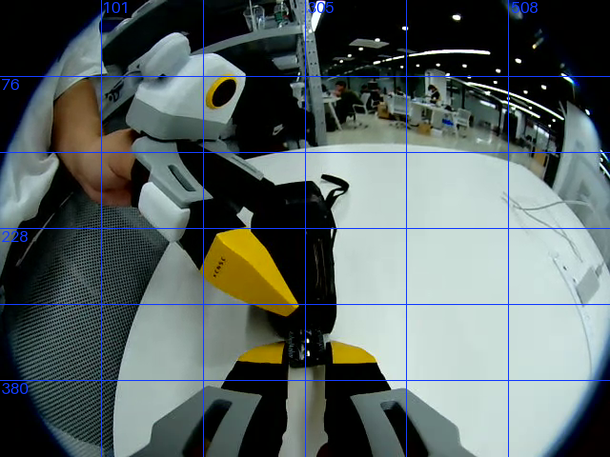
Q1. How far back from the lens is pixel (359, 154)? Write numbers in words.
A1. forty-one centimetres

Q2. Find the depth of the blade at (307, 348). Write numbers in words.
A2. eleven centimetres

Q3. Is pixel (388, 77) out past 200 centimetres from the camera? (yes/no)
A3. yes

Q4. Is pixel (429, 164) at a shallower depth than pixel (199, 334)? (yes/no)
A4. no

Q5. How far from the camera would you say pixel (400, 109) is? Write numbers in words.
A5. three hundred twenty-one centimetres

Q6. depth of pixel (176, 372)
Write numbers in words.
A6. eleven centimetres

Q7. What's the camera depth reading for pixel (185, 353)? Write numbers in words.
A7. thirteen centimetres

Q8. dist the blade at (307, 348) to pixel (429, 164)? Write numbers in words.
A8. forty-two centimetres

